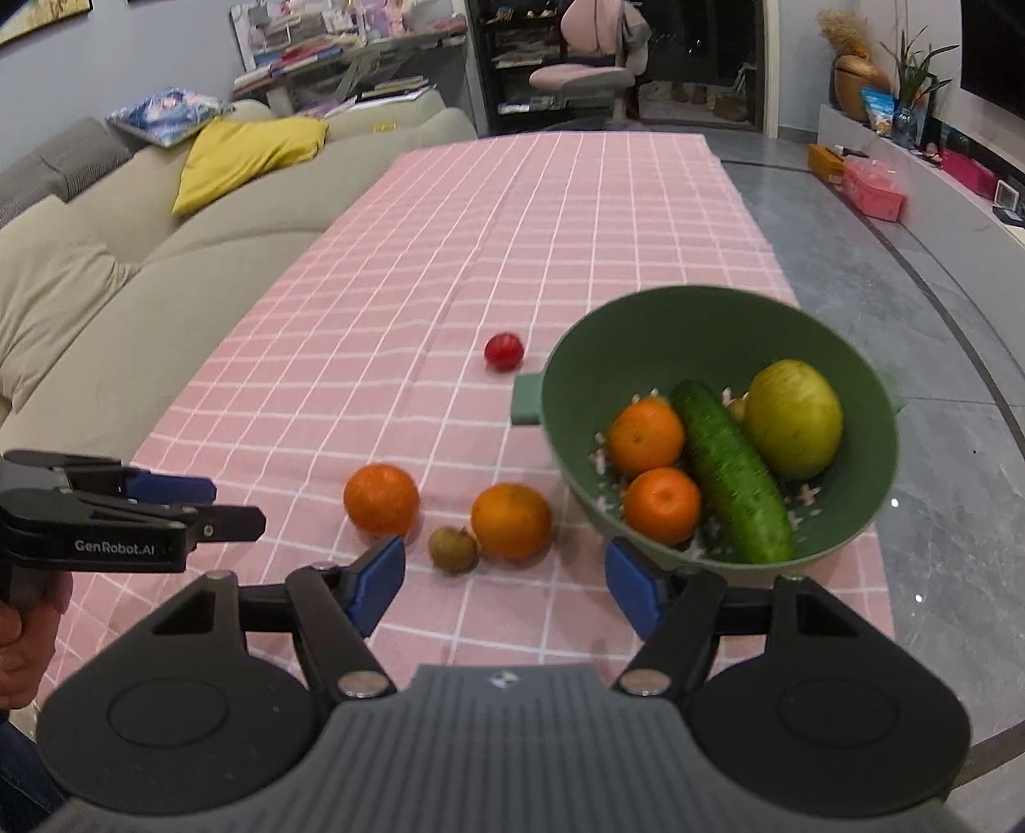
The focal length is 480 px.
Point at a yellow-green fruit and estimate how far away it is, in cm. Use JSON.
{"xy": [795, 427], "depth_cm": 22.4}
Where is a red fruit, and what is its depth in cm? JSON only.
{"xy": [503, 350], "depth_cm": 36.6}
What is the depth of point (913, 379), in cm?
81.4
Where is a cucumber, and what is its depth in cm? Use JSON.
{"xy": [731, 471], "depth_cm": 22.9}
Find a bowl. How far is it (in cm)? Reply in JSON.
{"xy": [705, 327], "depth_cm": 29.5}
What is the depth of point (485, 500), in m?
0.259
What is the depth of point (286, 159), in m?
1.028
